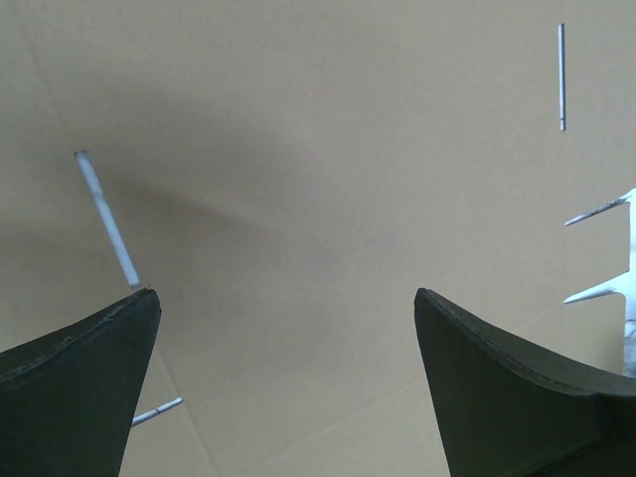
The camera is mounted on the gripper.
Moving straight along its axis, the tool tip reaches the level of the cardboard at 341,166 after 8.1 centimetres.
The horizontal offset in the image from the tool tip to the cardboard at 341,166 is 2.5 centimetres to the right.
